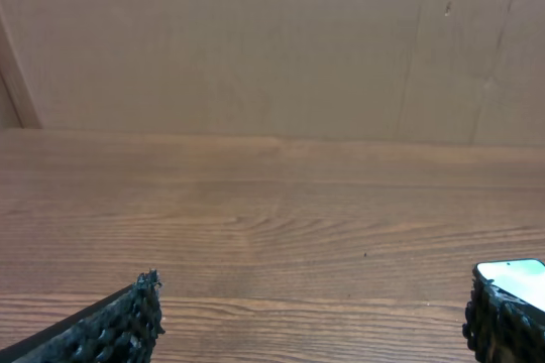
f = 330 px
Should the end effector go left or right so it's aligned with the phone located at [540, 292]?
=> Right.
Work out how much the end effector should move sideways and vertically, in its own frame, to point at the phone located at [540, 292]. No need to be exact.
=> Right 209mm; down 156mm.
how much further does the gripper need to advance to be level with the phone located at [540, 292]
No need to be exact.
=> 158mm.
